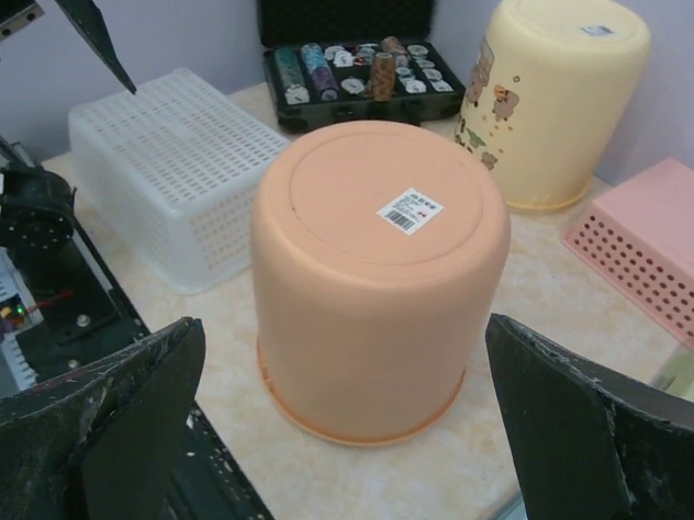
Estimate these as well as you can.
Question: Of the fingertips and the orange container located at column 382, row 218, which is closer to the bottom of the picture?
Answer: The fingertips.

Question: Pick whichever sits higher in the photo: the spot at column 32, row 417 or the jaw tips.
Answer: The jaw tips.

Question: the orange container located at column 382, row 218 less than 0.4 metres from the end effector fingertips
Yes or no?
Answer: Yes.

